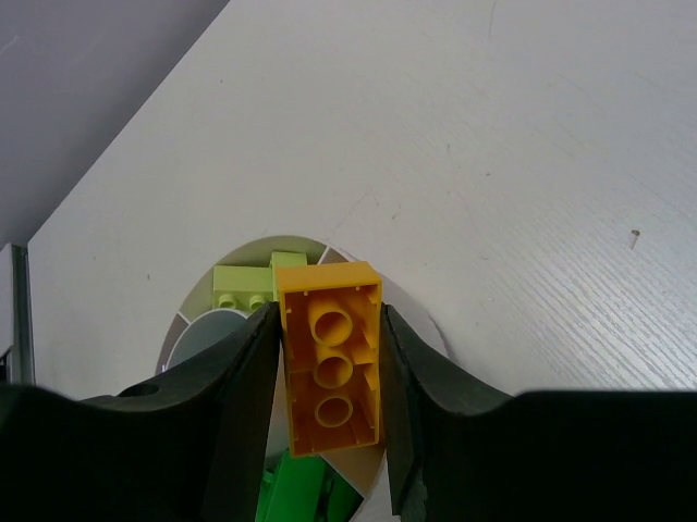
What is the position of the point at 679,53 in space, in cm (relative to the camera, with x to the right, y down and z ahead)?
(17.9, -11.6, 22.9)

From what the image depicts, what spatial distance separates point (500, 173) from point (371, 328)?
0.568 ft

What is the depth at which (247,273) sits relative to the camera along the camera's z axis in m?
0.231

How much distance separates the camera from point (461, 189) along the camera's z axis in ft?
0.899

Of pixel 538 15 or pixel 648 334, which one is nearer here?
pixel 648 334

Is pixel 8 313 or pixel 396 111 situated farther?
pixel 8 313

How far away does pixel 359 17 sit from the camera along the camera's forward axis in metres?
0.377

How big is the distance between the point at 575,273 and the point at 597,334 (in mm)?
33

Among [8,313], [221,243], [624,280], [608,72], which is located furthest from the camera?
[8,313]

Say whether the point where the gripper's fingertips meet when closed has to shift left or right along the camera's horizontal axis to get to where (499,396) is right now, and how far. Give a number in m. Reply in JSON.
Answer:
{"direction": "right", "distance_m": 0.033}

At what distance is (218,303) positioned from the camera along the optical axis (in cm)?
22.8

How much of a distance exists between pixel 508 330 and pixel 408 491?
0.585 ft

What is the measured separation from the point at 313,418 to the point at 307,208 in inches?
8.70

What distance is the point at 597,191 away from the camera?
23.0 cm

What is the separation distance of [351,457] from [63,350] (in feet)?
1.481

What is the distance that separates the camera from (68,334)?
1.580 ft

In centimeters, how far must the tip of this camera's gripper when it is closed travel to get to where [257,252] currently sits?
9.5

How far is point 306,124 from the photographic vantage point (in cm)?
37.1

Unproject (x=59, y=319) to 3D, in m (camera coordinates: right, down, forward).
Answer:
(-0.345, 0.061, 0.502)

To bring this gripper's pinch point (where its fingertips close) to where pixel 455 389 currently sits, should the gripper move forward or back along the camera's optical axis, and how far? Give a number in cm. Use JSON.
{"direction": "back", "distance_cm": 7.2}

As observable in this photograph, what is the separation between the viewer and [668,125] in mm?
222

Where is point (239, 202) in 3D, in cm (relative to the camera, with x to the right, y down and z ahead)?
(-10.0, -5.9, 38.9)

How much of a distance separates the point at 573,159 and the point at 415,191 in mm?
97

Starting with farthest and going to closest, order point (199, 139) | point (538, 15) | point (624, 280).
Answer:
point (199, 139)
point (538, 15)
point (624, 280)

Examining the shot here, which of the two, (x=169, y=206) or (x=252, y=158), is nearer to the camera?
(x=252, y=158)

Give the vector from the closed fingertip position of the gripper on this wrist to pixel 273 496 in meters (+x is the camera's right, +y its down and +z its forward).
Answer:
(-0.024, 0.077, 0.024)

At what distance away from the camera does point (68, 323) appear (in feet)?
1.605
